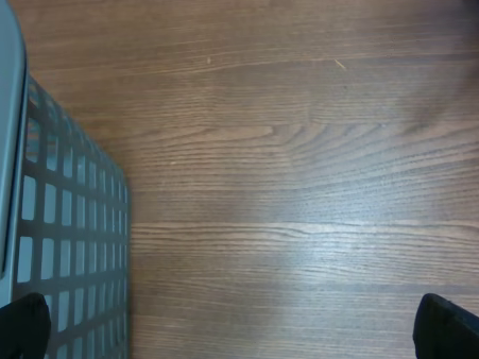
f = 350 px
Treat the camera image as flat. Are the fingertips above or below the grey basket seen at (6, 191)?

below

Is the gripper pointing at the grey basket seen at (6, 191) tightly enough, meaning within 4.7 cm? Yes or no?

no

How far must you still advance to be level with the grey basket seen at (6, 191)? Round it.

7 cm

